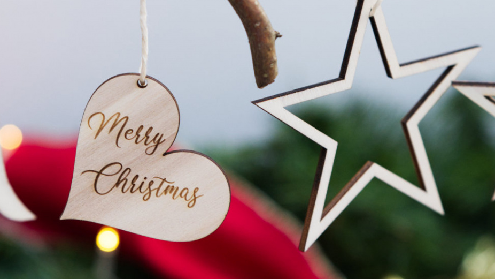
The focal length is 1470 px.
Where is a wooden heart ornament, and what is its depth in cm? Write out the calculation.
Pixel: (142, 167)
Opposite edges: (90, 97), (195, 239)
Span in the image = √((195 - 90)² + (239 - 97)²) = 177 px
True span ≈ 5.1 cm
Depth = focal length · true span / span in the image = 1470 · 5.1 / 177 = 42.4 cm
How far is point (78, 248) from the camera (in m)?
0.703
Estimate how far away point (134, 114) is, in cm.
42.1
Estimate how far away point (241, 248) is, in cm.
68.1
